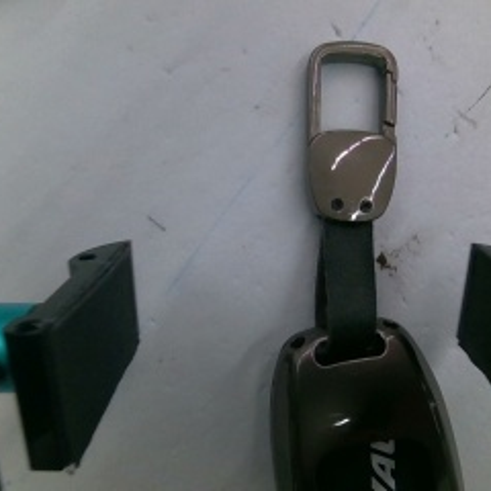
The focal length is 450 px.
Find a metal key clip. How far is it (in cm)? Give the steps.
Location: (352, 154)
Edges: (351, 41), (351, 219)
Size in pixels = 219 - 41 = 178 px
Actual size: about 4.2 cm
Depth = focal length * actual size / size in pixels = 450 * 4.2 / 178 = 10.6 cm
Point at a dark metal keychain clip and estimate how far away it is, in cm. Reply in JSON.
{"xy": [363, 436], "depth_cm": 9.3}
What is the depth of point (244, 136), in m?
0.109
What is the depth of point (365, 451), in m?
0.093
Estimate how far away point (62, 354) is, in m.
0.064
